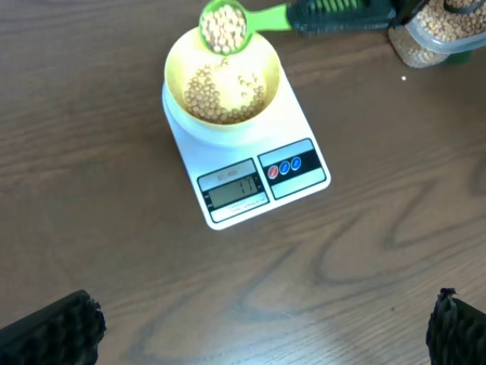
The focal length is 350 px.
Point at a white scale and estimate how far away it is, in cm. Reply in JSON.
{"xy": [258, 174], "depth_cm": 39.9}
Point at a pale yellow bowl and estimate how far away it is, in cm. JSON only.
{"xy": [191, 56], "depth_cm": 37.9}
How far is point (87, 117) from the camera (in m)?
0.414
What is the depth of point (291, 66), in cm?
46.0
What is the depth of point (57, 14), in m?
0.445
